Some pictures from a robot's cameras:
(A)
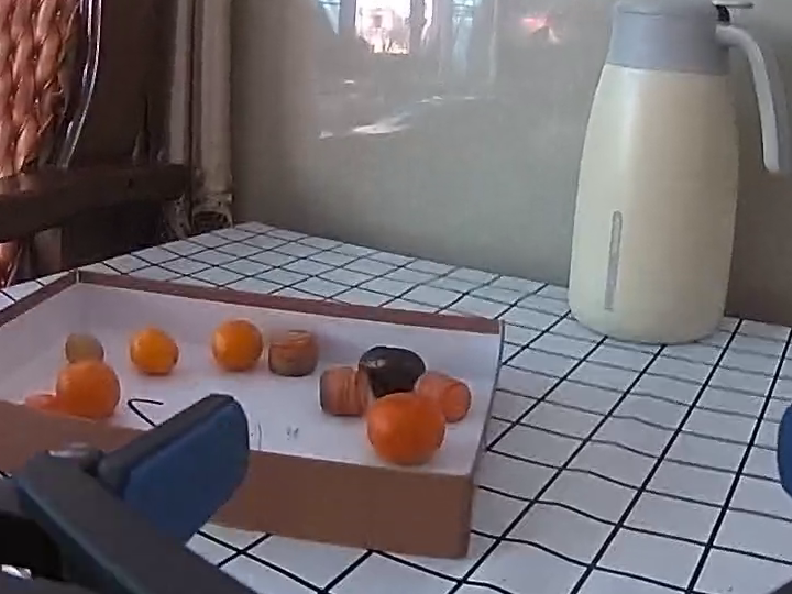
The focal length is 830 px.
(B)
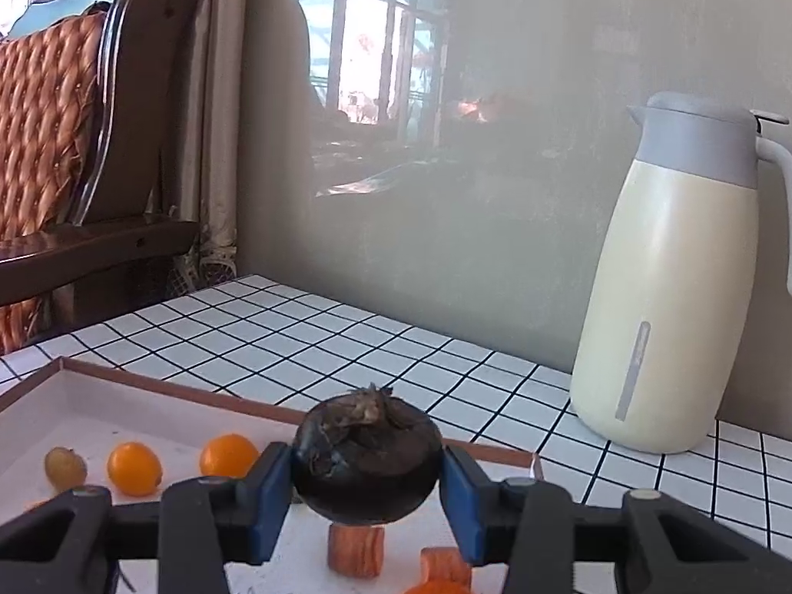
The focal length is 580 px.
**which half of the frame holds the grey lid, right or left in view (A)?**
right

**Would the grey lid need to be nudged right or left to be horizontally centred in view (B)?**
left

